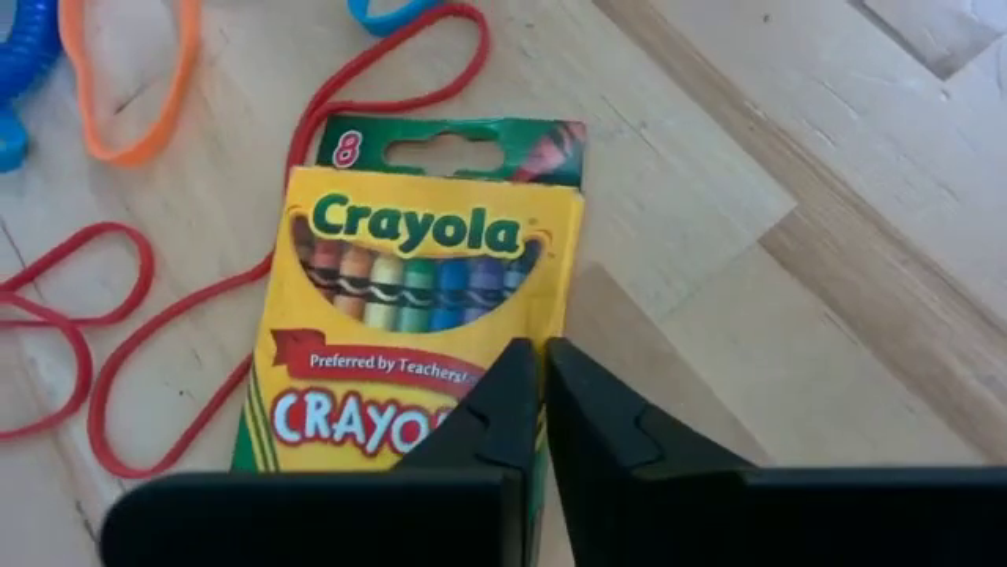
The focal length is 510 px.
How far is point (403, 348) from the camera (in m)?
0.117
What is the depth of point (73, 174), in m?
0.148
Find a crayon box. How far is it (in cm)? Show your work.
Pixel: (425, 260)
Endpoints: (271, 272), (560, 323)
Size in pixels = sqrt((560 - 271)^2 + (323 - 272)^2) = 293 px
Actual size: about 7.1 cm
Distance = focal length * actual size / size in pixels = 510 * 7.1 / 293 = 12.4 cm
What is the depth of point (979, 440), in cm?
10.8
